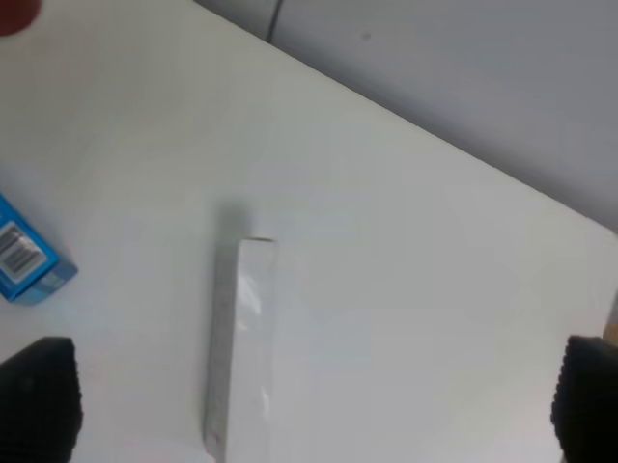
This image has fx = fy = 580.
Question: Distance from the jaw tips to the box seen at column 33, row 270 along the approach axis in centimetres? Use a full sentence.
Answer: The box seen at column 33, row 270 lies ahead of the gripper tips, along the gripper axis, by 24.9 cm.

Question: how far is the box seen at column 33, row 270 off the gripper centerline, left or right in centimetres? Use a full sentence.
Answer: Measured left/right from the fingertips, the box seen at column 33, row 270 sits 18.3 cm to the left.

